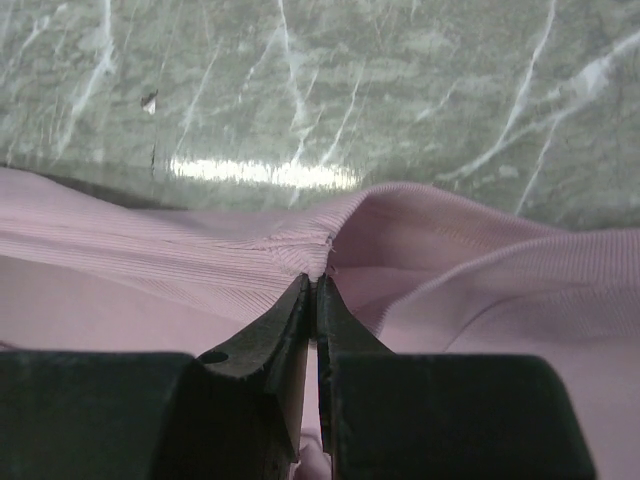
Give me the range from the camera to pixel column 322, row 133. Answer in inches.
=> Estimated at 8.3 inches.
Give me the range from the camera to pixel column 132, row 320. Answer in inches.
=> Estimated at 8.8 inches.
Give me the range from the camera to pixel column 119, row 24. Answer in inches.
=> Estimated at 9.1 inches.
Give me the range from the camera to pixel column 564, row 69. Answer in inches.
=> Estimated at 7.2 inches.
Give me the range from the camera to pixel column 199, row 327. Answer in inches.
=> Estimated at 8.3 inches.
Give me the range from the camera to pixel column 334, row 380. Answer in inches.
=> Estimated at 1.3 inches.
